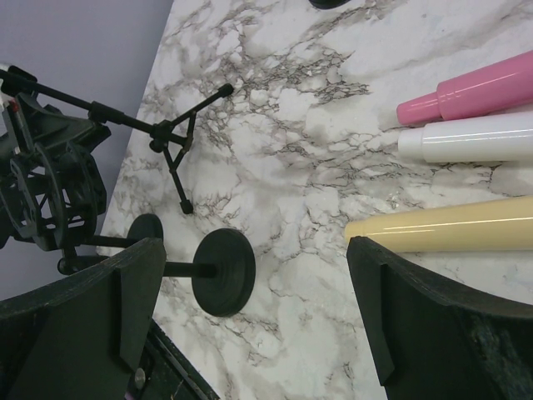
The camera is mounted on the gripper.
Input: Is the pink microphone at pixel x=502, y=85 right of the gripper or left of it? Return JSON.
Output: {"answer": "right"}
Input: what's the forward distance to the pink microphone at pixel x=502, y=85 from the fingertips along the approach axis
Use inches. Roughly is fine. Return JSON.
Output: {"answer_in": 5}
